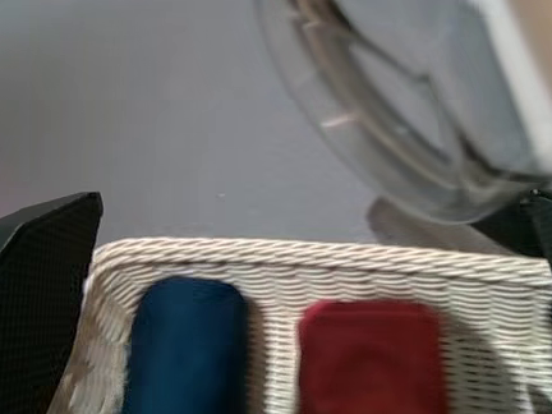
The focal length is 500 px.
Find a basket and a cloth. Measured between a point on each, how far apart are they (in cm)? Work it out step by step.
Basket: at (495, 302), depth: about 29.4 cm
Cloth: at (207, 387), depth: about 30.2 cm
Offset in the image plane: about 17.9 cm
Depth offset = 30.2 - 29.4 = 0.8 cm
Straight-line distance = sqrt(offset in the image plane^2 + depth offset^2) = sqrt(17.9^2 + 0.8^2) = 17.9 cm
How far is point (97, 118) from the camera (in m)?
1.179
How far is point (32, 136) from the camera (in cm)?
122.9
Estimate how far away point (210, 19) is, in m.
1.282
